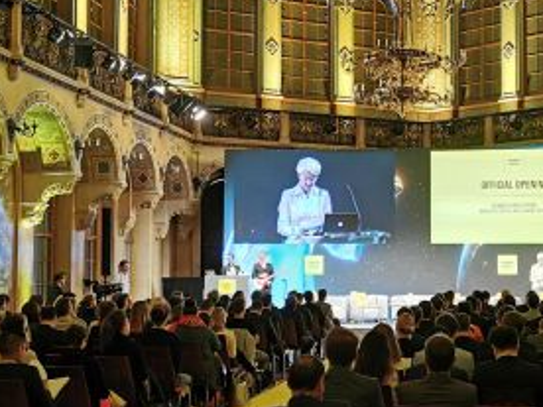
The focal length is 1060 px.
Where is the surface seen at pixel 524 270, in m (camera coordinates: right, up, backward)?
(5.24, -1.39, -21.54)

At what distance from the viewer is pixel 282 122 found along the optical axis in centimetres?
2475

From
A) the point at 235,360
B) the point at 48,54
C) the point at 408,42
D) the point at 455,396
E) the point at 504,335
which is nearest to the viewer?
the point at 455,396

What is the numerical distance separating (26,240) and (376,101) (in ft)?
25.3

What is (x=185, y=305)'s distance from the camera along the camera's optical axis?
1329 cm

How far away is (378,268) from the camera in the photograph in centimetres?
2242

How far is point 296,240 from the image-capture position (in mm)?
22469

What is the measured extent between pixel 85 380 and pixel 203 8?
676 inches

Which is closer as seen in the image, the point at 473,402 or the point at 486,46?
the point at 473,402

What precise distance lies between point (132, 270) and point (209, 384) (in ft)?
39.2

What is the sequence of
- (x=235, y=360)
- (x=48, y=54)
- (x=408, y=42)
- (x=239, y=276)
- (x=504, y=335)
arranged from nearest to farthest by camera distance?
(x=504, y=335)
(x=235, y=360)
(x=48, y=54)
(x=239, y=276)
(x=408, y=42)

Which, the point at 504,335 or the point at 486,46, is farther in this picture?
the point at 486,46

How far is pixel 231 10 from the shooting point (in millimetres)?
24977

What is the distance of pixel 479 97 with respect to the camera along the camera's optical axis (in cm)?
2546

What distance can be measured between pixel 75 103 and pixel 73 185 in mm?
1384

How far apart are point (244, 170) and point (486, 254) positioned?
540 centimetres

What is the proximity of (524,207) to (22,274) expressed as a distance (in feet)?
32.1

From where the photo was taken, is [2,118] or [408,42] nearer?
[2,118]

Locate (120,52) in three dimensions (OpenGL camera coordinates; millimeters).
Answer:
(-2885, 2925, -20776)

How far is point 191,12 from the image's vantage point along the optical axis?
2410 centimetres

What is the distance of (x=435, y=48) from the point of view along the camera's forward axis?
1007 inches

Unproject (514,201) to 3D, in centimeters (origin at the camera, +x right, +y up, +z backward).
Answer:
(491, 4, -2103)

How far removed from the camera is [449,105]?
25.8 metres
